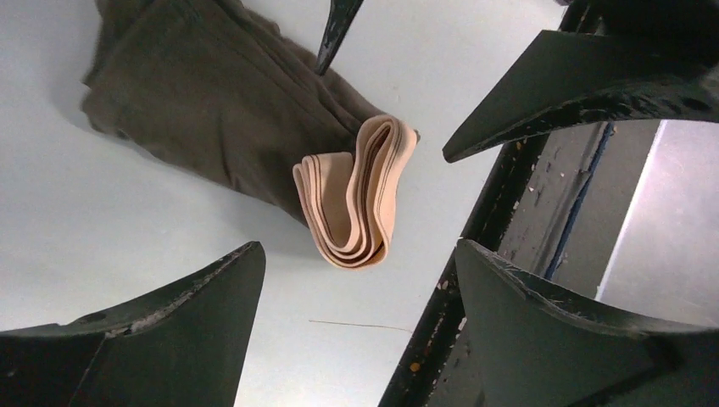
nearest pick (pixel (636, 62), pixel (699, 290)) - Pixel (636, 62).
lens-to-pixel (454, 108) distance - 0.273 meters.
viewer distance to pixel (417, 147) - 0.260 meters.
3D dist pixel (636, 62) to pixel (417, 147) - 0.156 meters.
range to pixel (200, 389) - 0.092 meters.
